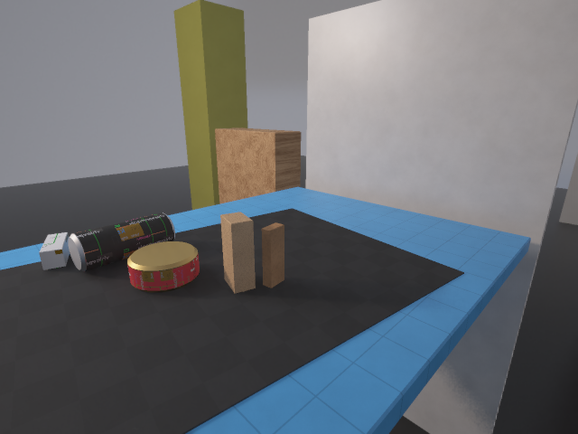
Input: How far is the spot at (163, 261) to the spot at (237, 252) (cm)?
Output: 9 cm
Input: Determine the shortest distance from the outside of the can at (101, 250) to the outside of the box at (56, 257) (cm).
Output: 1 cm
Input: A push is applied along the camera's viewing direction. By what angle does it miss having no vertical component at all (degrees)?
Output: 18 degrees
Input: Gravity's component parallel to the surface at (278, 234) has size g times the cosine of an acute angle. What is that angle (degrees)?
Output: 0 degrees
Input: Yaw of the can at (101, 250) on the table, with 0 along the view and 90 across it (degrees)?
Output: 41 degrees
